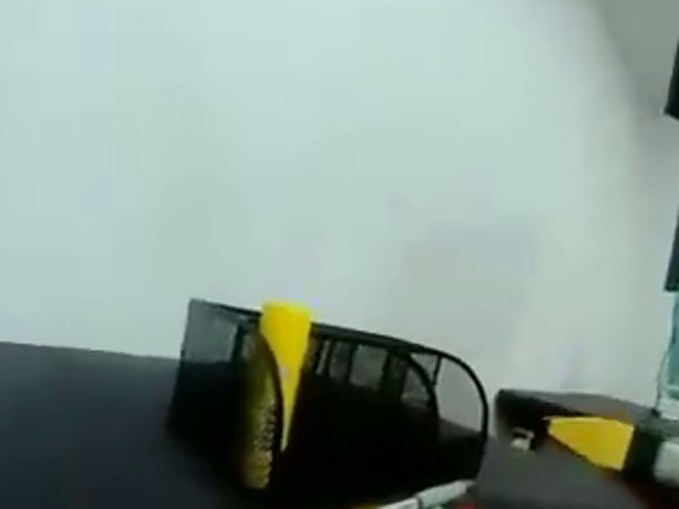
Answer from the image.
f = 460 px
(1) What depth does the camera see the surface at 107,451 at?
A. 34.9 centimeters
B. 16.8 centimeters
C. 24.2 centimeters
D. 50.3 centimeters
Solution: C. 24.2 centimeters
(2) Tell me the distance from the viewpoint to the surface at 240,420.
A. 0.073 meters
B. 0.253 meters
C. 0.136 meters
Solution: B. 0.253 meters
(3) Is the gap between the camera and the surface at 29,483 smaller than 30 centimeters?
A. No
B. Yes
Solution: B. Yes
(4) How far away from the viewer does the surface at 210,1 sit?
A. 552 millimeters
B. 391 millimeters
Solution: A. 552 millimeters
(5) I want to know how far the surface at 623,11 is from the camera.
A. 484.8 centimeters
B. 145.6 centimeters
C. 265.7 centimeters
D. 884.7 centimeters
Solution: B. 145.6 centimeters
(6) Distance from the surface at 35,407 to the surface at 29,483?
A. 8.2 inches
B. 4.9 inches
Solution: B. 4.9 inches
